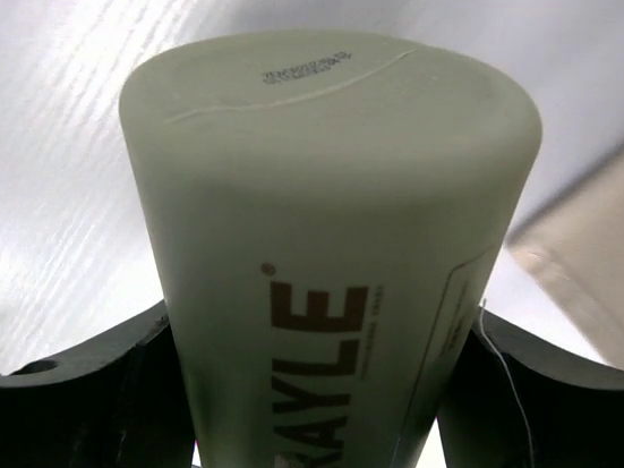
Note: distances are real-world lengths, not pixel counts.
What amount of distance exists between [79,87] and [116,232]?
2.19 inches

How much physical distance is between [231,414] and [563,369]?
0.197ft

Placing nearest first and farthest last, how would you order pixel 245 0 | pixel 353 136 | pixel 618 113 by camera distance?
pixel 353 136 < pixel 245 0 < pixel 618 113

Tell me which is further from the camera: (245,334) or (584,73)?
(584,73)

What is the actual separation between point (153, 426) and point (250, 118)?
0.07m

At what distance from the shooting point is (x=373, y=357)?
0.07 m

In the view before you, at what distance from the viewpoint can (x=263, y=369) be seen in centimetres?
7.4

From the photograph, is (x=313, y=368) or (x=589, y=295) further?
(x=589, y=295)

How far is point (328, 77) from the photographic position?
0.08 meters

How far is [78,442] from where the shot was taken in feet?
0.20

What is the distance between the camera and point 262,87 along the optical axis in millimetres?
71

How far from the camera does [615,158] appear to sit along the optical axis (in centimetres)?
16.3

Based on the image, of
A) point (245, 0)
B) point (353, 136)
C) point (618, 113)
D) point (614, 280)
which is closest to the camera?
point (353, 136)

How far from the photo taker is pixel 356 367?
7.2 centimetres

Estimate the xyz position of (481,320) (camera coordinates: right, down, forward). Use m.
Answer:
(0.040, 0.020, 0.101)

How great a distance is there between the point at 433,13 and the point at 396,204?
10.3 cm

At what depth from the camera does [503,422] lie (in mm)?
81

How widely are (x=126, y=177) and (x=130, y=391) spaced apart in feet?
0.33

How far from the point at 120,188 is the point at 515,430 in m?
0.14

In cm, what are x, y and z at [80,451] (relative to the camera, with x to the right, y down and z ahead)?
(-3.3, 3.1, 6.3)

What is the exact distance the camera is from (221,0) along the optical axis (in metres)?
0.13

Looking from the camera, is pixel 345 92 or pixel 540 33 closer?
pixel 345 92

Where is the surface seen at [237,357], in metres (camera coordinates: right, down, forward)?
(-0.012, 0.021, 0.075)
